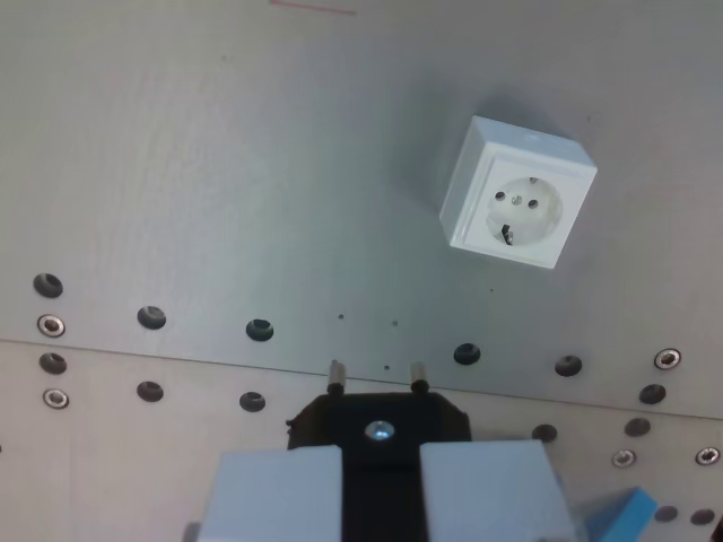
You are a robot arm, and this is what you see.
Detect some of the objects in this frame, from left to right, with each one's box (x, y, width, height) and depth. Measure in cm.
1. white power socket: [441, 116, 157, 153]; 37.3 cm
2. blue plastic object: [585, 488, 72, 54]; 52.6 cm

